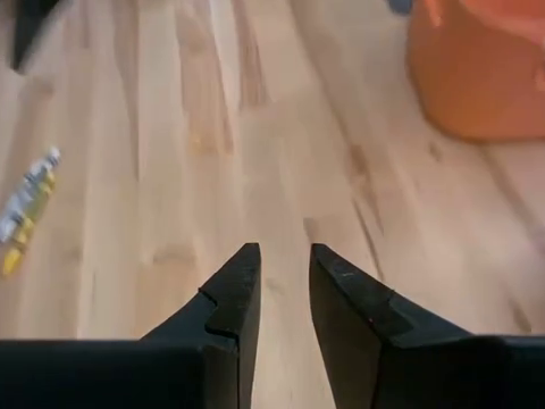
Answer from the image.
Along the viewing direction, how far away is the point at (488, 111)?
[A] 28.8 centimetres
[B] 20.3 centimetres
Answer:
A
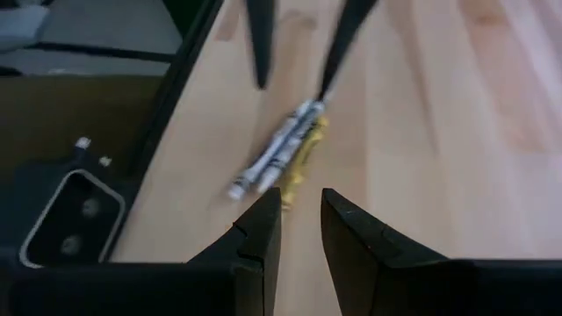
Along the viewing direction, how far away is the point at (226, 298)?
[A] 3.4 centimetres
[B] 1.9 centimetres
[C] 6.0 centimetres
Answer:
A
